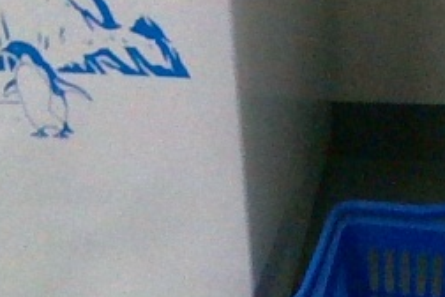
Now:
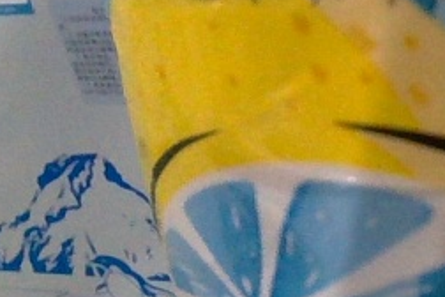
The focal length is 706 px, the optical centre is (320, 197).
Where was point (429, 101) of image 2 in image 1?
out of view
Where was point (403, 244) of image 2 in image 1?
out of view
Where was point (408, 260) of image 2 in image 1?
out of view
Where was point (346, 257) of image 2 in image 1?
out of view
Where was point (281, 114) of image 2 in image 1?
out of view
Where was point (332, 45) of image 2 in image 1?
out of view
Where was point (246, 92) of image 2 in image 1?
out of view
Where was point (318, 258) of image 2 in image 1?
out of view
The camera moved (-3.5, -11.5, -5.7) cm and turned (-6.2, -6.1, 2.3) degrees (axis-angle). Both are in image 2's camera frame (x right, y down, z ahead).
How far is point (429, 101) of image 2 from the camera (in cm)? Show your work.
Match in image 1: out of view, so can't triangulate
Estimated depth ≈ 5.8 cm
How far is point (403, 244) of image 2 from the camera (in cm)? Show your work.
Match in image 1: out of view, so can't triangulate
Estimated depth ≈ 6.0 cm
